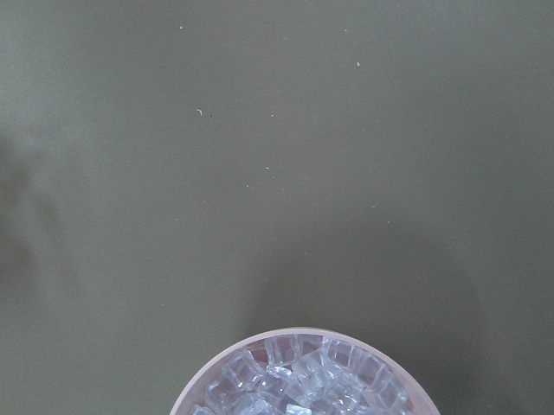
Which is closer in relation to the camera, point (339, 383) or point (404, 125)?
point (339, 383)

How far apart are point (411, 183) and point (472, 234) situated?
68 millimetres

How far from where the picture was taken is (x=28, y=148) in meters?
0.394

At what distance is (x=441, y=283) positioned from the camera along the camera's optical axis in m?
0.352

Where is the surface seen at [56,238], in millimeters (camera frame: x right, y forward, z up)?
(-212, 386, -27)

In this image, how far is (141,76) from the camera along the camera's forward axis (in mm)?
388

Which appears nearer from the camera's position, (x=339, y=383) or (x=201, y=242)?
(x=339, y=383)

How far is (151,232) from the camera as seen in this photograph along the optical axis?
37.8 cm

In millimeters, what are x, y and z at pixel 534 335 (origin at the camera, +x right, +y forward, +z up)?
(220, 343, -107)

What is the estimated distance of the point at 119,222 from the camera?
15.00 inches

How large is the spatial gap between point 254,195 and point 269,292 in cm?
8.9

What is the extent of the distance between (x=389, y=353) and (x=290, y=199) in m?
0.162

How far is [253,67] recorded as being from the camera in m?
0.379

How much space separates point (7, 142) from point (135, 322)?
0.220 m

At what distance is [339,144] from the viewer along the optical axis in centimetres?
36.7

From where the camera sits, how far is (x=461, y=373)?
347 mm

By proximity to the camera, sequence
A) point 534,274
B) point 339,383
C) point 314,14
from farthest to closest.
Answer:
point 314,14 → point 534,274 → point 339,383

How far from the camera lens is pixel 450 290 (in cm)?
35.1

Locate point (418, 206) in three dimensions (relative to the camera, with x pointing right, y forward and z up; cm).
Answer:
(12.5, 35.8, 0.3)

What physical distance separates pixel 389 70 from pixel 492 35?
0.314 feet

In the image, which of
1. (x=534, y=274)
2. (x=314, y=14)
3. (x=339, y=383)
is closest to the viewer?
(x=339, y=383)

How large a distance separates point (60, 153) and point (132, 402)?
0.246 m
